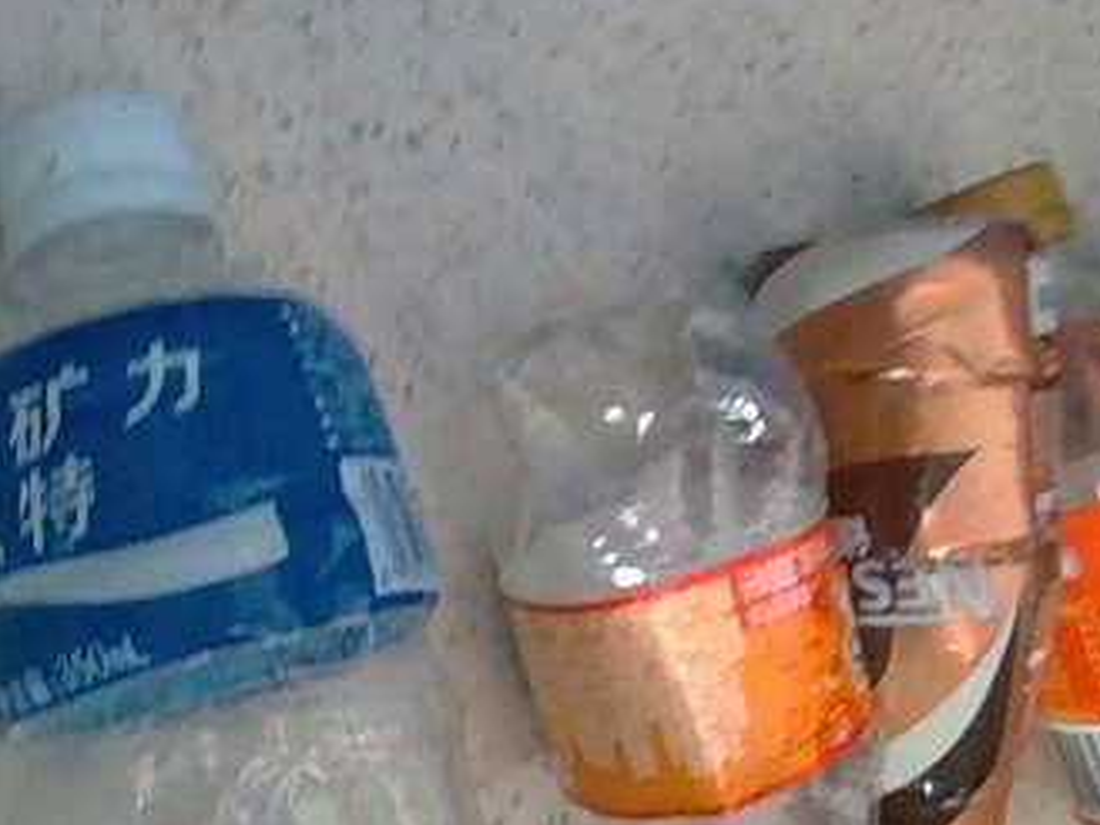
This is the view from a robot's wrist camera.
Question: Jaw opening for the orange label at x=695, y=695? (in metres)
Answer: 0.055 m

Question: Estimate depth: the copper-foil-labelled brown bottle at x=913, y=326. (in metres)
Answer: 0.239 m

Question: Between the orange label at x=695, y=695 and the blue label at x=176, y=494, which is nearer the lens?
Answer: The blue label

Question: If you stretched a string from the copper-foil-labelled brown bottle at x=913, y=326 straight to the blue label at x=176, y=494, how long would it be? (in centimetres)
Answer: 14.2 cm

